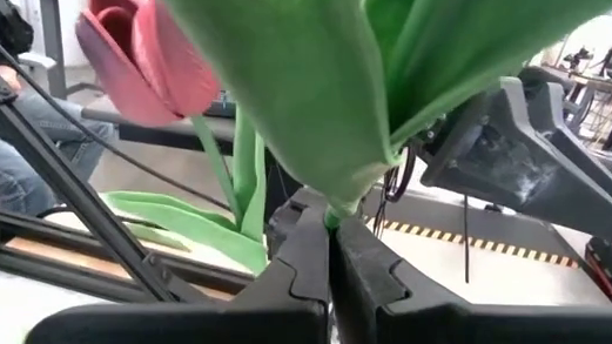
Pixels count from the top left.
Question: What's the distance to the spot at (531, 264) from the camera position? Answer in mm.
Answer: 2171mm

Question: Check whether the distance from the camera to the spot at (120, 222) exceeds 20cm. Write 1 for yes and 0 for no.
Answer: 1

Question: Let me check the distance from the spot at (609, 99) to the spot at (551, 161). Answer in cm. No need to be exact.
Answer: 447cm

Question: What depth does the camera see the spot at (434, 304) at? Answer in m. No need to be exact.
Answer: 0.06m

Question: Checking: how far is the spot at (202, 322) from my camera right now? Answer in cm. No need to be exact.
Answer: 3cm

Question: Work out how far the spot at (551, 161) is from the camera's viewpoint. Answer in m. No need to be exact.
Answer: 0.16m

